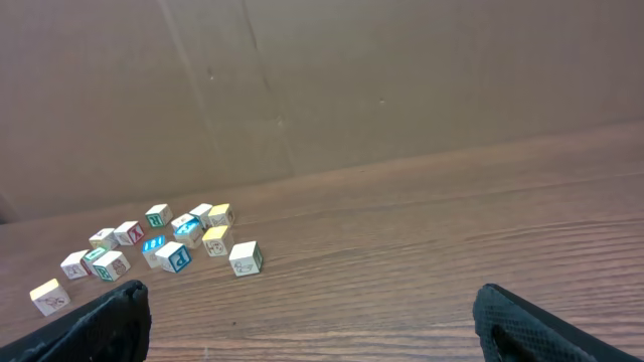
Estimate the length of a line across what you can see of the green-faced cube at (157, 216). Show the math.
Real size ≈ 4.2 cm
Opposite edges: (148, 221), (170, 210)
Size in pixels = √((170 - 148)² + (221 - 210)²) = 25 px
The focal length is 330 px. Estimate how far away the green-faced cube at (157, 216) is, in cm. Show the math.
Distance = focal length · real size / size in pixels = 330 · 4.2 / 25 = 55.4 cm
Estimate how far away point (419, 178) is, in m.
0.53
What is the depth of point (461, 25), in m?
0.52
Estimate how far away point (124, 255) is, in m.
0.53
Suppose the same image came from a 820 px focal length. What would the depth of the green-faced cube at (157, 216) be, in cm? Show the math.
Distance = focal length · real size / size in pixels = 820 · 4.2 / 25 = 137.8 cm
